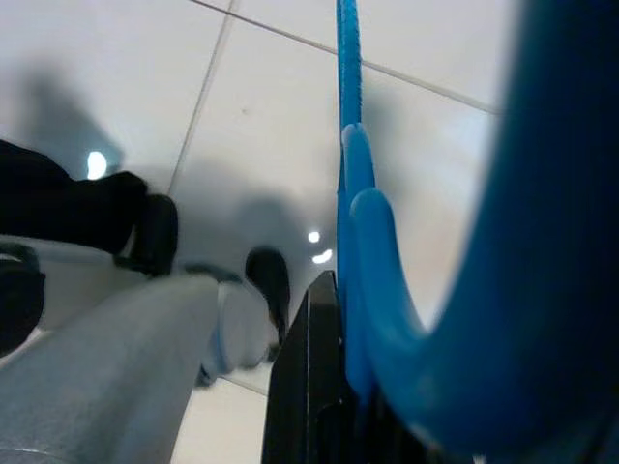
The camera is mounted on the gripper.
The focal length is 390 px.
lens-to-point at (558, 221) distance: 64 millimeters
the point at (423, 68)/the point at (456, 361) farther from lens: The point at (423, 68)
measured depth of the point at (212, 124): 611 millimeters
